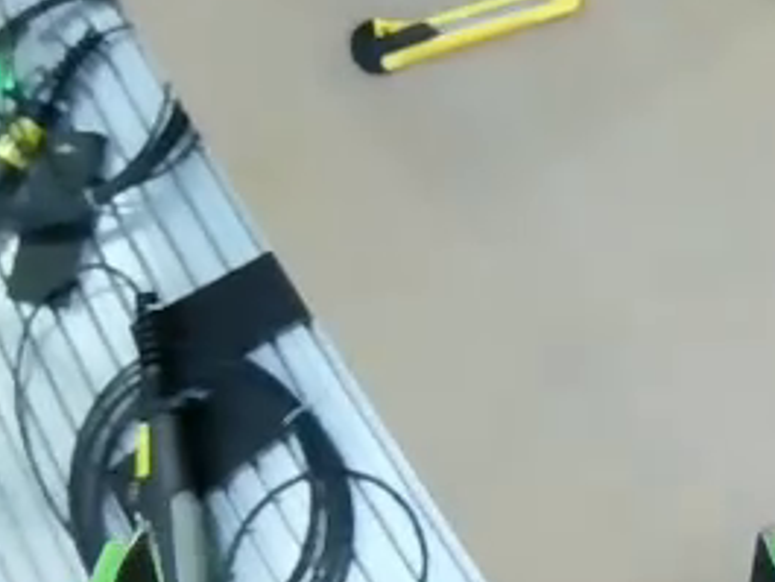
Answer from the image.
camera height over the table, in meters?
0.567 meters
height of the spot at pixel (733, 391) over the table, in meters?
0.000 meters
